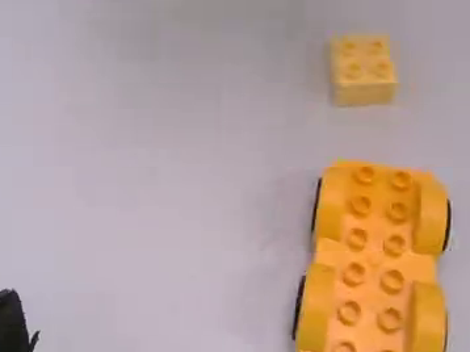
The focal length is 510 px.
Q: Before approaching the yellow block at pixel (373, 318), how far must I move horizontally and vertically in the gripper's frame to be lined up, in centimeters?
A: right by 3.9 cm, down by 8.5 cm
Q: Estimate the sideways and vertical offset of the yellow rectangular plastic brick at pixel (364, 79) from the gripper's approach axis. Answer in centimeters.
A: right by 4.8 cm, down by 2.6 cm
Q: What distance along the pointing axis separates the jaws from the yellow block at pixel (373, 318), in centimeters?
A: 8.1 cm
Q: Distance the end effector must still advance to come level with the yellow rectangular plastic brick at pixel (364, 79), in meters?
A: 0.195 m
